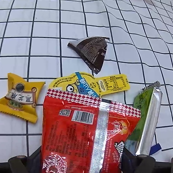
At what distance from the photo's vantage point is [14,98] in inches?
6.83

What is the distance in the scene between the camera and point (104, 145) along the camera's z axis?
12.1 cm

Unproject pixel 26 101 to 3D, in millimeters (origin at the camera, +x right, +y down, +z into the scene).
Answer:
(-70, 16, 177)

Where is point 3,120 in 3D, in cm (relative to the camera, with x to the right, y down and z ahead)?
(-10.4, 4.0, 17.8)

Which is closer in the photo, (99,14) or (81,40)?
(81,40)

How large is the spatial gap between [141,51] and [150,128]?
0.170 m

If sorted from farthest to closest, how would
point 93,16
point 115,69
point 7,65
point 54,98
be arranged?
point 93,16, point 115,69, point 7,65, point 54,98

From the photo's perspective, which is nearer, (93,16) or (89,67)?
(89,67)

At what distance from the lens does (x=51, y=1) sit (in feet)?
0.955

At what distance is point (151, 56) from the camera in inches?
11.70

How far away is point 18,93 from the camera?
176 mm

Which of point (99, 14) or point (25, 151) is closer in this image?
point (25, 151)

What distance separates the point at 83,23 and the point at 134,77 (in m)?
0.133

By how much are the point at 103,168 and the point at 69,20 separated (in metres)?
0.251

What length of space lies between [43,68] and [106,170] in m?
0.164

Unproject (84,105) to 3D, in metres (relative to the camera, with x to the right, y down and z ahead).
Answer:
(-0.002, 0.016, 0.137)

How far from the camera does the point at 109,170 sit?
0.361 ft

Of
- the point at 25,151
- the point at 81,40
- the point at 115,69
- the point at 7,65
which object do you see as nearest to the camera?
the point at 25,151

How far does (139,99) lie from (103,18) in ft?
0.582

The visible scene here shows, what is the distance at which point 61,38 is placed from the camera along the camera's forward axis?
25.6cm

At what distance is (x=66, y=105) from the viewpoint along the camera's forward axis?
134 mm

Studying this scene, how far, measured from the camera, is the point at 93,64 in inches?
9.51

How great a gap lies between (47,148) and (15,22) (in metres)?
0.228
